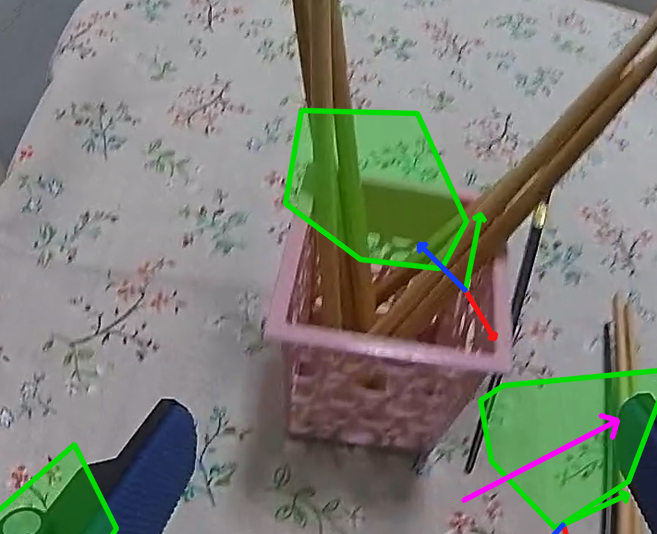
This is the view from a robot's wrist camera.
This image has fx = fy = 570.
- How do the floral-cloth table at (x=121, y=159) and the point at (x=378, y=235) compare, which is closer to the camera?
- The point at (x=378, y=235)
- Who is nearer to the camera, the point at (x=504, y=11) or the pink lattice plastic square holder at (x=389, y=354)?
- The pink lattice plastic square holder at (x=389, y=354)
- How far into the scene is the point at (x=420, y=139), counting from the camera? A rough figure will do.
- 369mm
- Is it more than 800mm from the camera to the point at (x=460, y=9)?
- No
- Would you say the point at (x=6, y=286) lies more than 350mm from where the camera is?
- No
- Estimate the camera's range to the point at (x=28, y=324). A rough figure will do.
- 269mm
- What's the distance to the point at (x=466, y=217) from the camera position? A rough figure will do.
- 204mm
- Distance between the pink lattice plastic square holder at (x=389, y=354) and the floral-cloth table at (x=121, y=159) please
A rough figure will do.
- 242mm
